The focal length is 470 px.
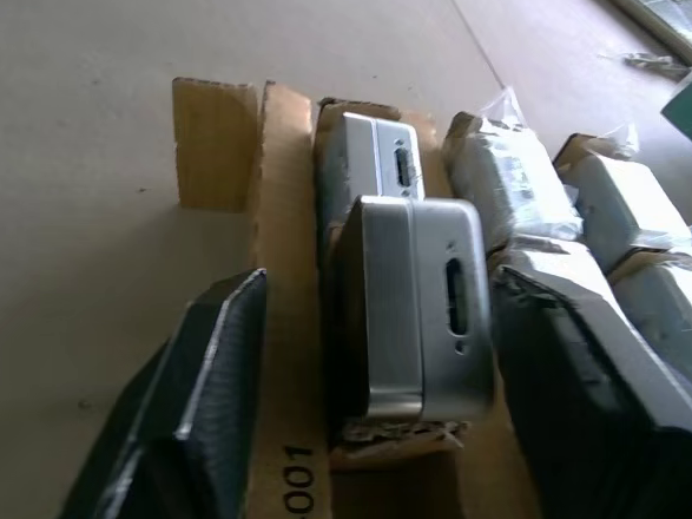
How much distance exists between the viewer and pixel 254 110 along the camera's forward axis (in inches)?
5.14

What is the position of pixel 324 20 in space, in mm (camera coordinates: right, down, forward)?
(-11, -126, 243)

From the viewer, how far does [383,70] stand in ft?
0.749

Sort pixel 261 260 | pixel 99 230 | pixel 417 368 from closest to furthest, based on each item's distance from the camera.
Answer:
1. pixel 417 368
2. pixel 261 260
3. pixel 99 230

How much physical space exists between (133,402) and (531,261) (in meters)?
0.090

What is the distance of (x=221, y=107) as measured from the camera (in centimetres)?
12.7

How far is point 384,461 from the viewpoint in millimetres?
103

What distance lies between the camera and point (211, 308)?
0.263 ft

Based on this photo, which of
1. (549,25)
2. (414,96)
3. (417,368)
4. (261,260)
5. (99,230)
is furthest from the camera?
(549,25)

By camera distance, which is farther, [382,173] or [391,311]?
[382,173]

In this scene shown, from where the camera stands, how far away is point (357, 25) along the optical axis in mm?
249

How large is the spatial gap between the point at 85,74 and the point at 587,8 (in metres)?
0.352

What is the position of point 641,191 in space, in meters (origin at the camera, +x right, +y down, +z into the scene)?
(0.093, -0.021, 0.146)

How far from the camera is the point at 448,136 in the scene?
0.501 feet

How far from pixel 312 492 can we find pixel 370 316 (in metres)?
0.032

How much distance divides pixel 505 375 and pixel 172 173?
121 mm

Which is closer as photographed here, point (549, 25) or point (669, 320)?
point (669, 320)

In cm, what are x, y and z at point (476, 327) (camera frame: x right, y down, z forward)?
(2.3, 1.2, 8.4)

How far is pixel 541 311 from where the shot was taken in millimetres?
81

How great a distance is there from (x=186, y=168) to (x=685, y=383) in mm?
125

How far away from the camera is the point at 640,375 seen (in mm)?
61

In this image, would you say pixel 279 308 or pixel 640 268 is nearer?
pixel 279 308
